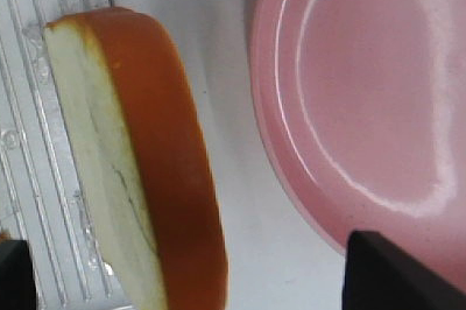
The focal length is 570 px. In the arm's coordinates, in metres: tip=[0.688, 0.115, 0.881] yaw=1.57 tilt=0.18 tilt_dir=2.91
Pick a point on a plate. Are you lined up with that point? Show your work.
Plate: at (406, 51)
Going straight down, the gripper lands at: (180, 239)
Gap right in the picture: about 0.109 m
Gap up in the picture: about 0.040 m
Picture right, in the arm's axes = (cos(yaw), sin(yaw)) = (cos(1.57), sin(1.57)) = (0.001, 1.000)
Picture up, in the arm's axes = (-sin(yaw), cos(yaw)) = (-1.000, 0.001)
Move = gap right * picture right + gap up * picture up = 0.109 * (0.001, 1.000) + 0.040 * (-1.000, 0.001) = (-0.040, 0.109) m
Goal = tip + move = (0.688, 0.115) + (-0.040, 0.109) = (0.648, 0.224) m
Length of the move = sqrt((-0.040)^2 + 0.109^2) = 0.116 m
Lined up (within 0.02 m)? 0.116 >= 0.02, so no
